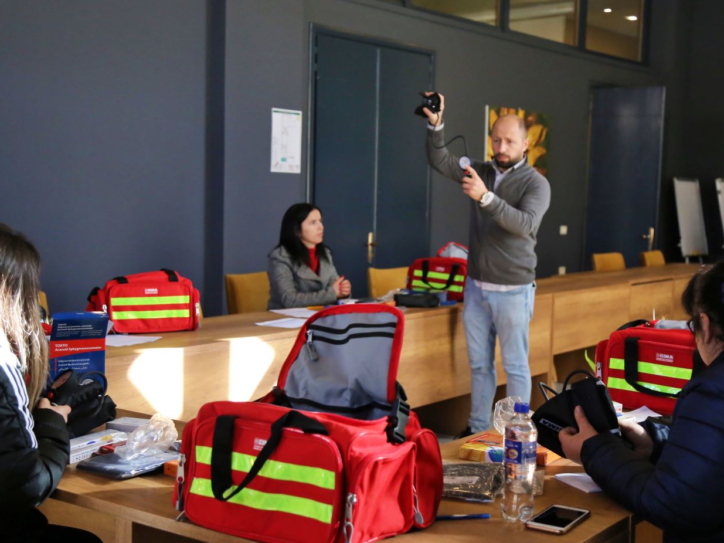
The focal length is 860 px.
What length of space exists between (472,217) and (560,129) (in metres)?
4.97

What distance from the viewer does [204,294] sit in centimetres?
587

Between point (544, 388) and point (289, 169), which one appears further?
point (289, 169)

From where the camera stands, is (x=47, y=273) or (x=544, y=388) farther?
(x=47, y=273)

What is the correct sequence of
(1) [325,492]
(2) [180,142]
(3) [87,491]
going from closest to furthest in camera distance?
(1) [325,492] → (3) [87,491] → (2) [180,142]

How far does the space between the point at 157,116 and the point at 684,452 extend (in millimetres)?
4507

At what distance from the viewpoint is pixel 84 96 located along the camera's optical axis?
506cm

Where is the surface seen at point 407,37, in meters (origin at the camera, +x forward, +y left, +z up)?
(7.06, -0.37, 1.91)

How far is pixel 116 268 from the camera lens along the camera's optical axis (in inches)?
210

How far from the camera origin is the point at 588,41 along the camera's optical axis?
9.28 meters

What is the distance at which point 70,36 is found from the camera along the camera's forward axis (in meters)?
4.96

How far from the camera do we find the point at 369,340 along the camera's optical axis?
82.3 inches

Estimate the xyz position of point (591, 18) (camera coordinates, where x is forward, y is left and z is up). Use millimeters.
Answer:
(9272, -2462, 2709)

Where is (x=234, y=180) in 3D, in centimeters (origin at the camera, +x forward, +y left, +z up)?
(573, 85, 60)

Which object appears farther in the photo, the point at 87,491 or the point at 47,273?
the point at 47,273

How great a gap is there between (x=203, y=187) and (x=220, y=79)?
2.36 feet

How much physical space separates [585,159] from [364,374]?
7.79 meters

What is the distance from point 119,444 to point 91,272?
10.6 feet

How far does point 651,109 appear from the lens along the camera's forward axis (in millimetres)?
9158

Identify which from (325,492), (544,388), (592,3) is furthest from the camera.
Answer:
(592,3)

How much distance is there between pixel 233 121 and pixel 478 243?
2155 millimetres

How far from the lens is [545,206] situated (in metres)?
4.25

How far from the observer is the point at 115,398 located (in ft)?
10.4
